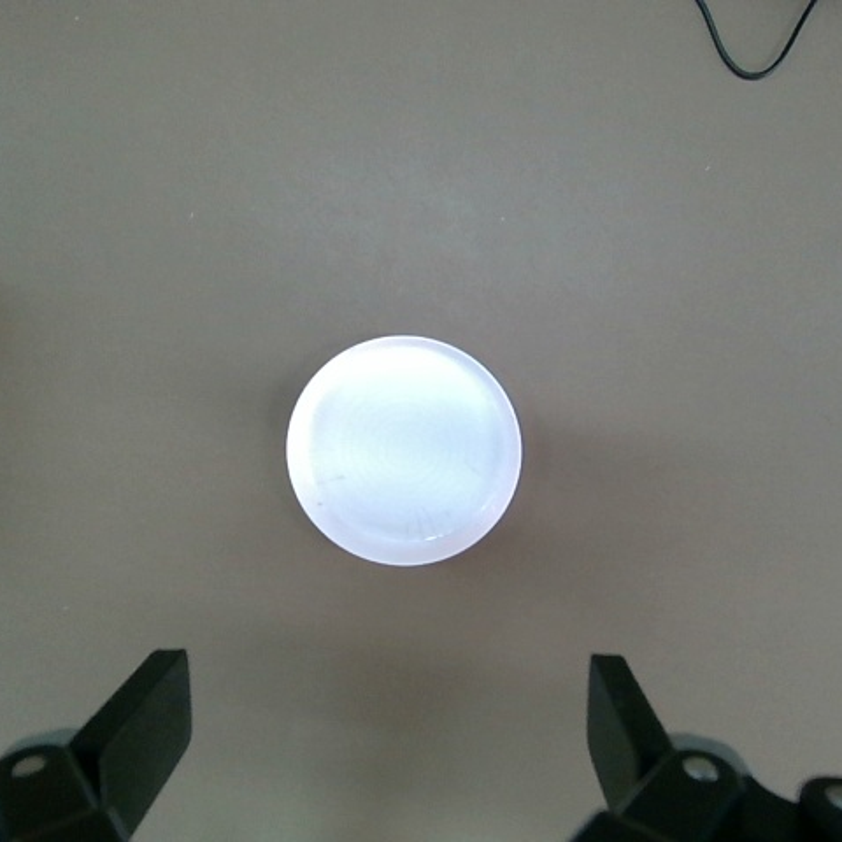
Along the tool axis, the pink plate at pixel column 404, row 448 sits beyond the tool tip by 385 millimetres.
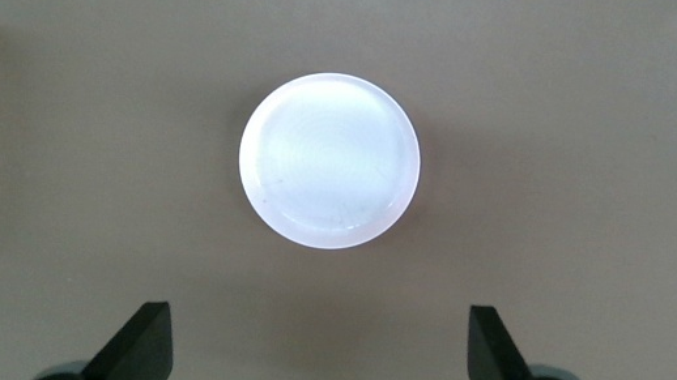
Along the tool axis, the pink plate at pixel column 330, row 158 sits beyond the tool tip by 367 millimetres.
